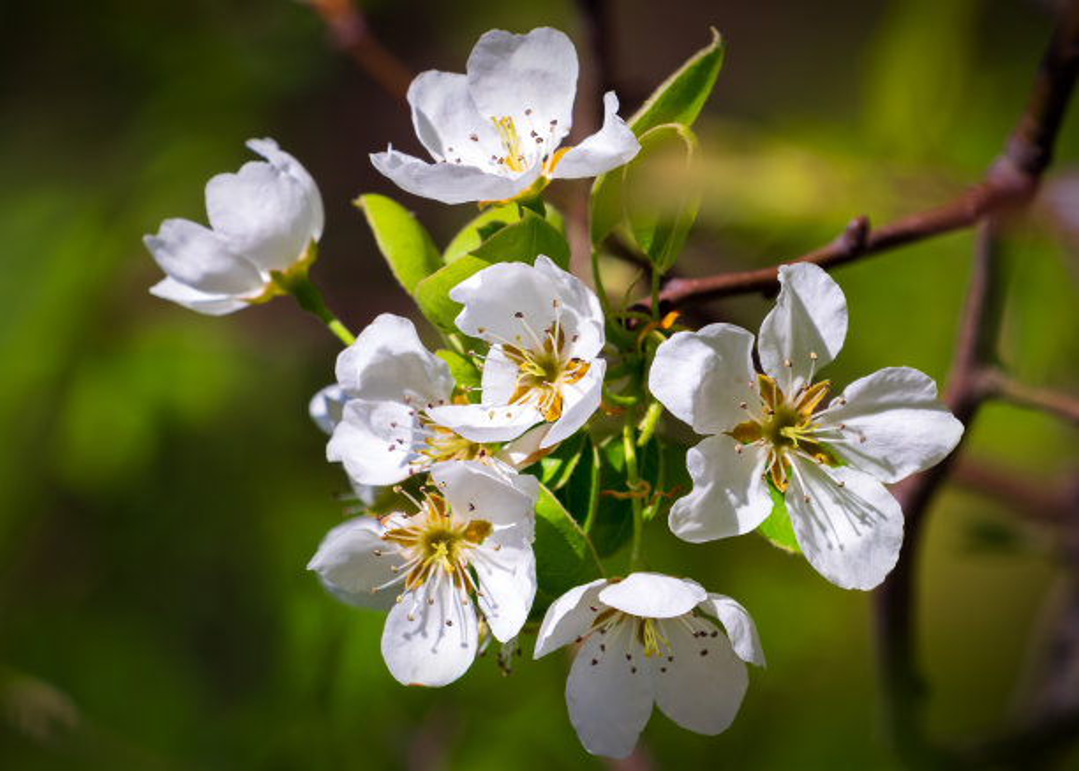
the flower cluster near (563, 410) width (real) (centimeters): 7.8
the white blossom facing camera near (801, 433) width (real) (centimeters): 2.9
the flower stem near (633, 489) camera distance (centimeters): 15.9
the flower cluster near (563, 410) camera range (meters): 0.164
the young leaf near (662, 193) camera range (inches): 6.6
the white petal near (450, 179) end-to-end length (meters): 0.016
